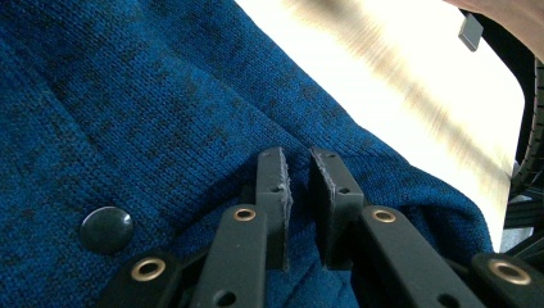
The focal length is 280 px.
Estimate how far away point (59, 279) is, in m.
0.073
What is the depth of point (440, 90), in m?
0.201
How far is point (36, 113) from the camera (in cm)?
8.0
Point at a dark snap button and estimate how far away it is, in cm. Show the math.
Position in the image: (105, 229)
Opposite edges: (90, 213), (123, 247)
Apparent span = sqrt((123 - 90)**2 + (247 - 213)**2) = 47 px
Real span ~ 1.3 cm
Distance from the camera = focal length * real span / apparent span = 280 * 1.3 / 47 = 7.7 cm
